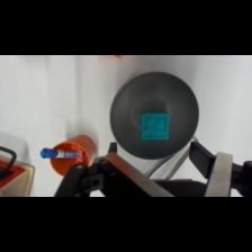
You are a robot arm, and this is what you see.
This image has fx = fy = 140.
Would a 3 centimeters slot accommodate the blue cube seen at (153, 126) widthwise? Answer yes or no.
no

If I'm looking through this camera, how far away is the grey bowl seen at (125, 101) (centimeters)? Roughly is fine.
30 centimeters.

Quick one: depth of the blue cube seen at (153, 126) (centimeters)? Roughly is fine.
I'd estimate 28 centimeters.

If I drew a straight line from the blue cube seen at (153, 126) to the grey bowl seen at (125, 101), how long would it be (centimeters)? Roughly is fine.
Just about 8 centimeters.

